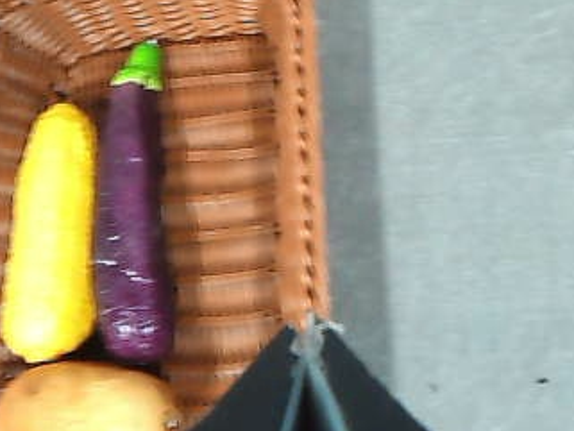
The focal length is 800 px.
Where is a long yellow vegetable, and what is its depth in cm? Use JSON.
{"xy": [52, 231], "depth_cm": 39.8}
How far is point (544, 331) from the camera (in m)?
0.394
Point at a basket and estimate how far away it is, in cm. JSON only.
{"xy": [283, 118], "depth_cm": 40.5}
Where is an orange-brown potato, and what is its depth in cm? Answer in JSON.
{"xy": [84, 419], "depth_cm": 36.2}
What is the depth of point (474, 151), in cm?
41.3
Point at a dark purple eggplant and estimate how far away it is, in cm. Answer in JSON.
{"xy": [131, 220], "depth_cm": 39.4}
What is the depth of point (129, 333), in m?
0.382
